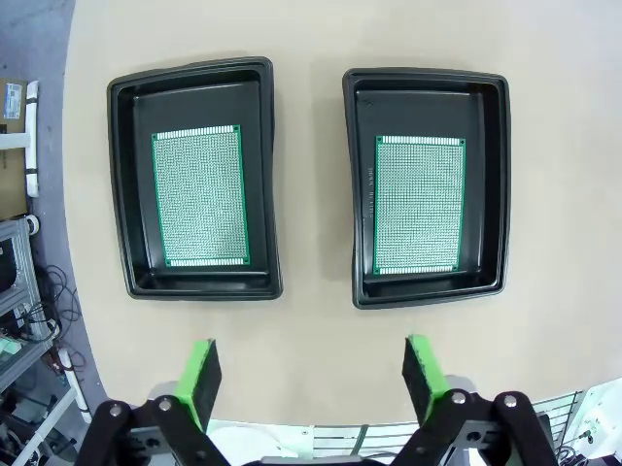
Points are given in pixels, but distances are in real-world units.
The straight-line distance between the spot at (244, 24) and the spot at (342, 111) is 11.2 centimeters.
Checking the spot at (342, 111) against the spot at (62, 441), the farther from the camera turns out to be the spot at (62, 441).
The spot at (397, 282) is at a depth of 30.2 centimeters.
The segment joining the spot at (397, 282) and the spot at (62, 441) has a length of 232.3 centimeters.
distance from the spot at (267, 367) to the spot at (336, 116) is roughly 24.6 centimeters
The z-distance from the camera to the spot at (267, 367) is 33.3 centimeters.
